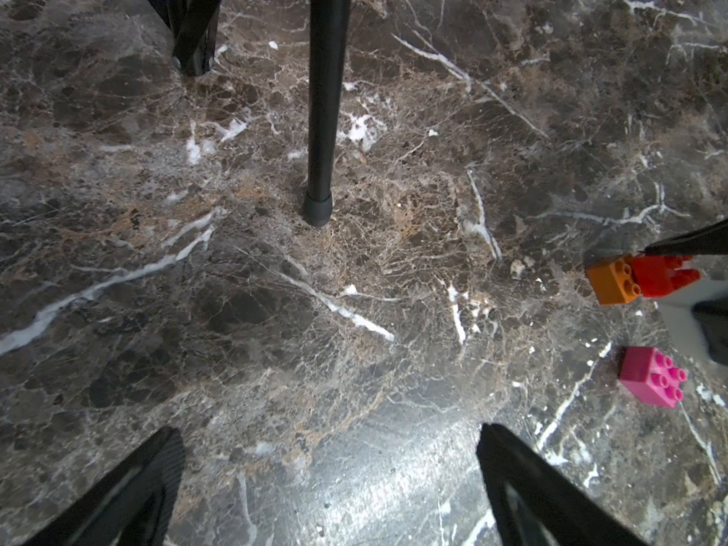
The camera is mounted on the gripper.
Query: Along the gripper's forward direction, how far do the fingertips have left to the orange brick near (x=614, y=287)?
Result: Looks like 15 centimeters.
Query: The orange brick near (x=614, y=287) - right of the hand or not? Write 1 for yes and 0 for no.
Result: 1
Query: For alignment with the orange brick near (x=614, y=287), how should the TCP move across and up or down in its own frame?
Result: Move 23 centimeters right and 4 centimeters down.
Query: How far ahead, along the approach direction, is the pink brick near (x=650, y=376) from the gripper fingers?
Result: 11 centimeters more.
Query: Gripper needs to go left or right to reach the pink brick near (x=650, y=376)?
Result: It's right for the pink brick near (x=650, y=376).
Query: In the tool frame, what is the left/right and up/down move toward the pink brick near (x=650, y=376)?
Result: It's 25 centimeters right and 9 centimeters down in the gripper's frame.
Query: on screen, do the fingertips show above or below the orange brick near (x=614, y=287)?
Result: In the shot, the fingertips are below the orange brick near (x=614, y=287).
